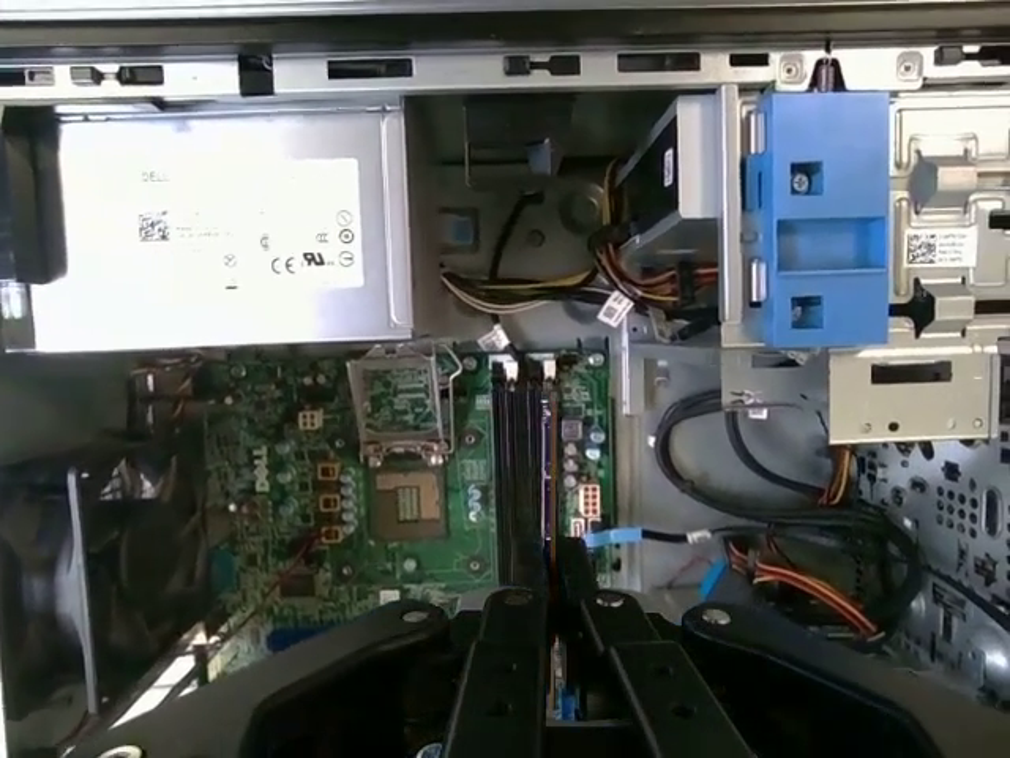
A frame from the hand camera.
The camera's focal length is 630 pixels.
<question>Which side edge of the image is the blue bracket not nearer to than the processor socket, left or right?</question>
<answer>left</answer>
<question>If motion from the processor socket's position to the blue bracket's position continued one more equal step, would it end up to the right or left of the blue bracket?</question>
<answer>right</answer>
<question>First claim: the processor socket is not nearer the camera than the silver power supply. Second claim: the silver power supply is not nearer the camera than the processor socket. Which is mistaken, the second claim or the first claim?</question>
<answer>the second claim</answer>
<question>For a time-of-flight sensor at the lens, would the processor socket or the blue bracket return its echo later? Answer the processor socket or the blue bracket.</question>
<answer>the processor socket</answer>
